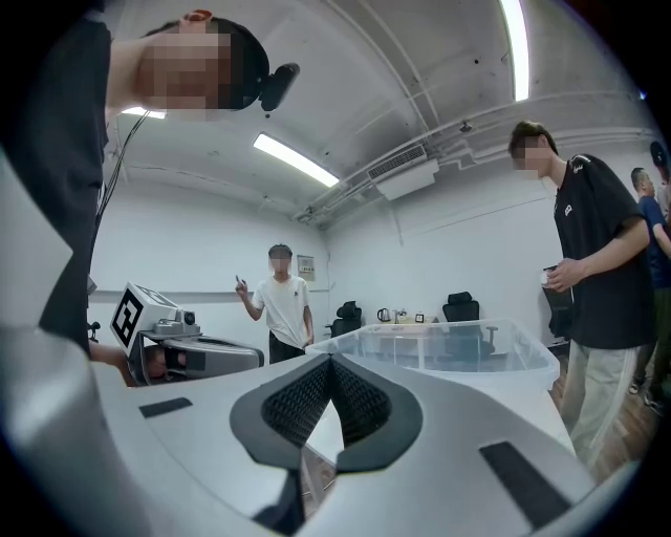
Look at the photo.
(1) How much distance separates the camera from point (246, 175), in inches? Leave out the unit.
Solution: 83.7
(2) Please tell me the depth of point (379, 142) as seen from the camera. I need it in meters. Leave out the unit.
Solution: 2.011
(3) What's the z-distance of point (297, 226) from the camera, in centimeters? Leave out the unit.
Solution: 327.1
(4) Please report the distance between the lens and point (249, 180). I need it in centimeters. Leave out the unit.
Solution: 215.1
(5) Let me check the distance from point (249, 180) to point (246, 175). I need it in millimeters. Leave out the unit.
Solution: 102
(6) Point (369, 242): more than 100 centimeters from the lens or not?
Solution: Yes.
